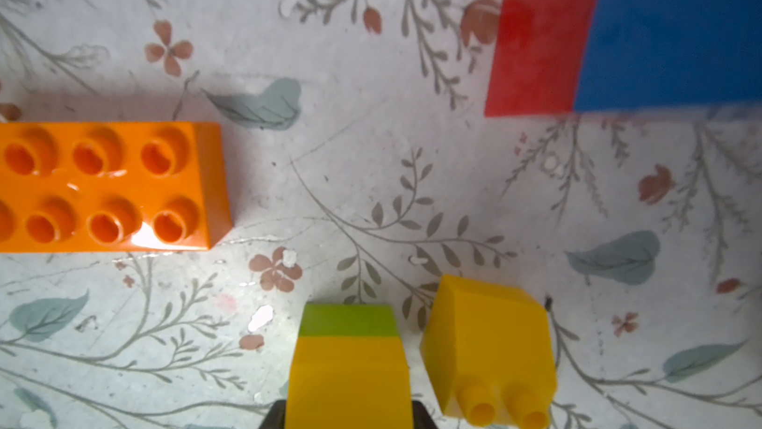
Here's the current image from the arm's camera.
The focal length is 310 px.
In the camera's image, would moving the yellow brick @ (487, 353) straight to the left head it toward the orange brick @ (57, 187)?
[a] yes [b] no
a
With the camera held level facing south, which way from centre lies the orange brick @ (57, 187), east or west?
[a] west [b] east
b
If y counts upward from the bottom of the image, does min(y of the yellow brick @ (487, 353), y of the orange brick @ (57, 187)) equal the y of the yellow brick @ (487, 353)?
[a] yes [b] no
a
